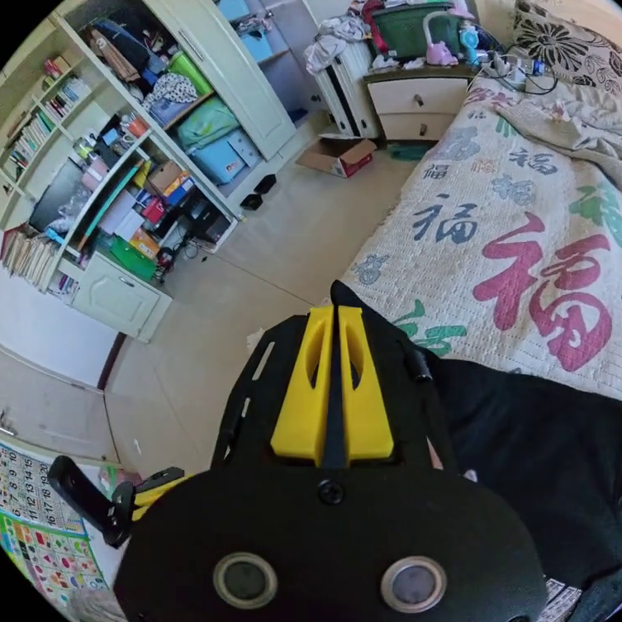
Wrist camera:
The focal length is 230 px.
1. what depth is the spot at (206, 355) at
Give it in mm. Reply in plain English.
In camera coordinates, the spot at (206, 355) has a depth of 1275 mm.
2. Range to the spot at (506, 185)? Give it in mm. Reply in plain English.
The spot at (506, 185) appears at a camera distance of 308 mm.
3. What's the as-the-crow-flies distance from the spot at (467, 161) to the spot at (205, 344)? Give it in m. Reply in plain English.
The straight-line distance between the spot at (467, 161) and the spot at (205, 344) is 1.464 m.
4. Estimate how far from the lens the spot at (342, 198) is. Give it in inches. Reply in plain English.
The spot at (342, 198) sits 52.1 in from the camera.
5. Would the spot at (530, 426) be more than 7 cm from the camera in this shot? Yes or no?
yes
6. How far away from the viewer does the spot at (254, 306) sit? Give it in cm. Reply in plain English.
The spot at (254, 306) has a depth from the camera of 125.3 cm.
